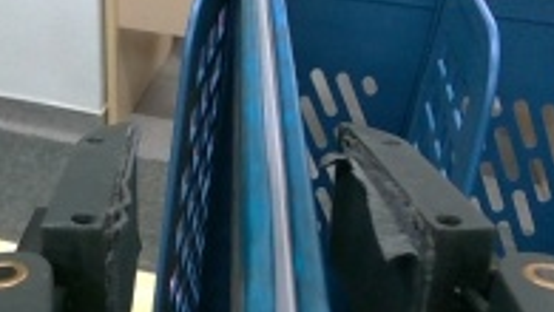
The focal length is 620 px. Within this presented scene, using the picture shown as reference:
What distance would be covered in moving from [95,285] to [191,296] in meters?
0.21

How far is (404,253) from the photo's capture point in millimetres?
83

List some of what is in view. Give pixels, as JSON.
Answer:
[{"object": "thin blue book", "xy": [268, 163]}]

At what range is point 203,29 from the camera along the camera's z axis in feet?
0.62

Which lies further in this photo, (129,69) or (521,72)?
(129,69)

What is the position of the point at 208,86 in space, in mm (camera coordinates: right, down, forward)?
(-25, -25, 218)

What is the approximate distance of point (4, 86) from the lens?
1585 millimetres

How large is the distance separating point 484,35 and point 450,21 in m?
0.05

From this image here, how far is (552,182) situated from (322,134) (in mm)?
99

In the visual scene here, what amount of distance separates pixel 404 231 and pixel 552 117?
0.21 metres

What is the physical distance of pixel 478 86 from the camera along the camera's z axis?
18.3 centimetres

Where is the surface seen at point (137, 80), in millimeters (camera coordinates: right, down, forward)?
(-405, -218, 1747)

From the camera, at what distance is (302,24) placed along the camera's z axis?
25.4cm

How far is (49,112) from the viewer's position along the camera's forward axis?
1.60 metres

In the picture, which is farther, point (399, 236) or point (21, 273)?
point (399, 236)

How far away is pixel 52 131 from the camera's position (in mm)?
1613

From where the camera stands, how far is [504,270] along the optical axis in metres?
0.08
